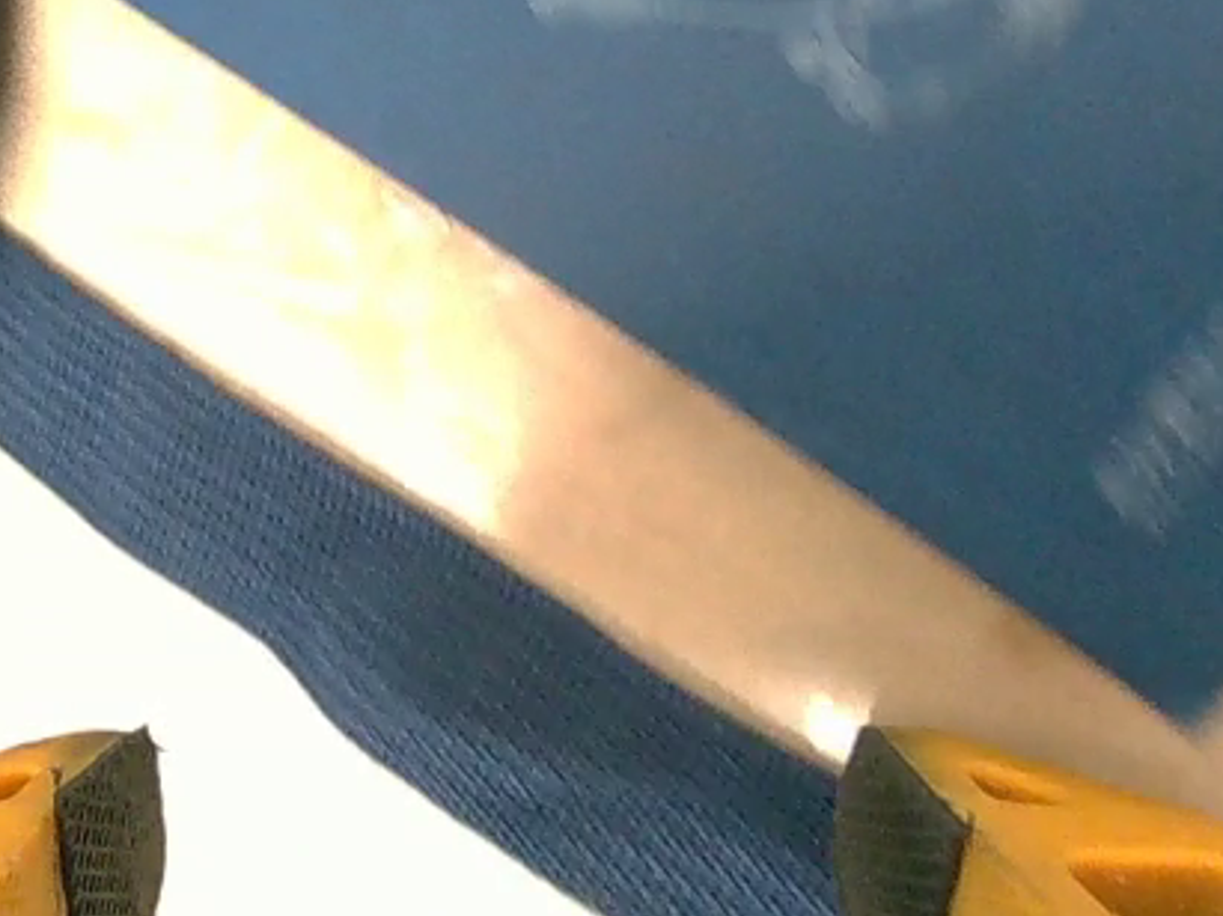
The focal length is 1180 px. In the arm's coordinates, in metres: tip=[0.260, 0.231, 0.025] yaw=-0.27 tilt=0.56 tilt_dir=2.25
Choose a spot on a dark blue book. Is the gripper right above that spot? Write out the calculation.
Dark blue book: at (798, 43)
Where the gripper would land: (569, 718)
Error right in the image ≈ 0.021 m
Error up in the image ≈ 0.057 m
Image right, in the arm's axes = (cos(yaw), sin(yaw)) = (cos(-0.27), sin(-0.27)) = (0.964, -0.267)
Image up, in the arm's axes = (-sin(yaw), cos(yaw)) = (0.267, 0.964)
Move = error right * image right + error up * image up = 0.021 * (0.964, -0.267) + 0.057 * (0.267, 0.964) = (0.035, 0.049) m
Target = tip + move = (0.260, 0.231) + (0.035, 0.049) = (0.295, 0.280) m
Length of the move = sqrt(0.035^2 + 0.049^2) = 0.060 m
Lined up (within 0.02 m)? 0.060 >= 0.02, so no
